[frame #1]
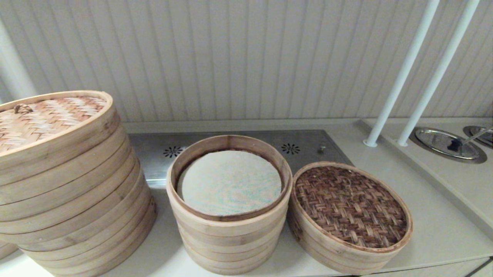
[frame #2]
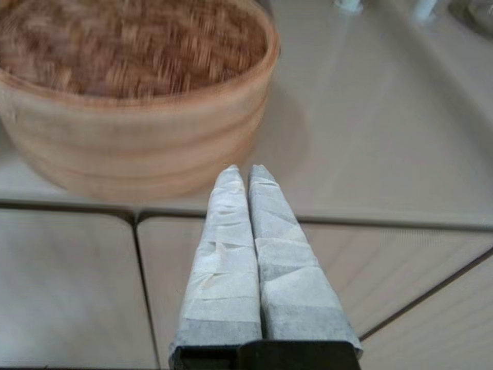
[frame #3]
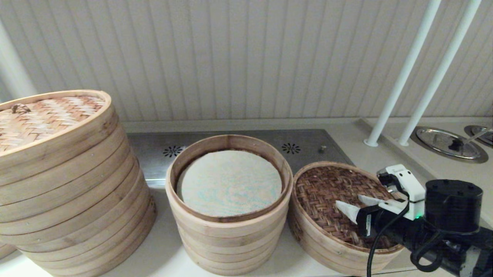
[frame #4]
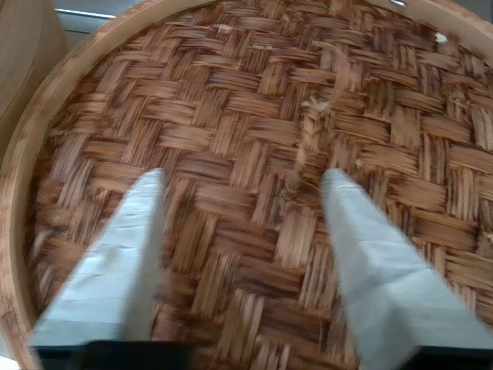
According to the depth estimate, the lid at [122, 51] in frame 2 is 10 in from the camera.
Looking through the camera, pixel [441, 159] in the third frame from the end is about 16 in away.
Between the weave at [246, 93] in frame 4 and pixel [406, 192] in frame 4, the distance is 4 in.
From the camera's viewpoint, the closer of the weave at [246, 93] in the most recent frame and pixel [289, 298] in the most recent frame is pixel [289, 298] in the most recent frame.
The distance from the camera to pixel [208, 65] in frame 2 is 11 in.
